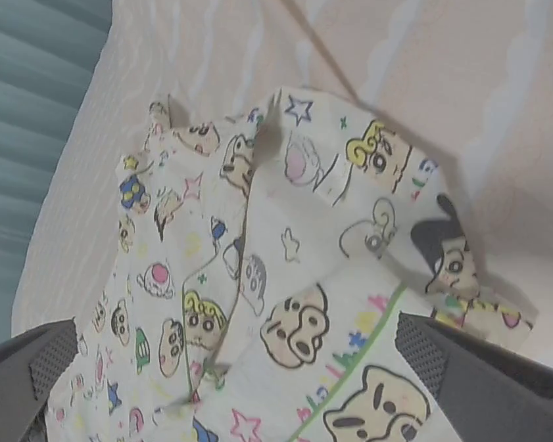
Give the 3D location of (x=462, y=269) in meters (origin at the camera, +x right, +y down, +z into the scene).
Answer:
(0.078, 0.022, 0.139)

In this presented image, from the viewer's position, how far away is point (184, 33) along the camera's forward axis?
0.345 m

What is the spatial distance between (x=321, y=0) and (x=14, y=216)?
6.118ft

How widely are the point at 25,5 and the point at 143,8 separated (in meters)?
1.219

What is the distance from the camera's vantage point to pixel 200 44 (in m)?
0.329

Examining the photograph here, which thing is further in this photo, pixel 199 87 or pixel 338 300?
pixel 199 87

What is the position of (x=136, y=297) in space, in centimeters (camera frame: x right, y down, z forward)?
(-15.0, 8.7, 35.6)

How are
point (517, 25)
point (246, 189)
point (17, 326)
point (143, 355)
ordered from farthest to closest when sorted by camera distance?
point (17, 326) > point (143, 355) > point (246, 189) > point (517, 25)

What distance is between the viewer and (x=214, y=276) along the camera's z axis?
0.270 m

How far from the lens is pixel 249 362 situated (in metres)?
0.198

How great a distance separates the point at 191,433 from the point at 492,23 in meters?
0.318

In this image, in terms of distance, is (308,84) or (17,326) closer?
(308,84)

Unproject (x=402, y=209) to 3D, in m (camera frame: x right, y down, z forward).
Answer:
(0.062, -0.005, 0.165)

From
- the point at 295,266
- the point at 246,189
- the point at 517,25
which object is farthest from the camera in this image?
the point at 246,189

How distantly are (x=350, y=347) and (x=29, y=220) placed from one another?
1.902 metres

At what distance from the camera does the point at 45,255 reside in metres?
0.961

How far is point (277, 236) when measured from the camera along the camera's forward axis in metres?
0.226

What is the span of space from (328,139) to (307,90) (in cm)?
3.7

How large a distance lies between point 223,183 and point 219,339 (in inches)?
4.65

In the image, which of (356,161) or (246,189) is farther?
(246,189)

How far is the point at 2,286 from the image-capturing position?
1577 millimetres

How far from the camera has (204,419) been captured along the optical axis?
0.212 m

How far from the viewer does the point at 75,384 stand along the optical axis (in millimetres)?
450
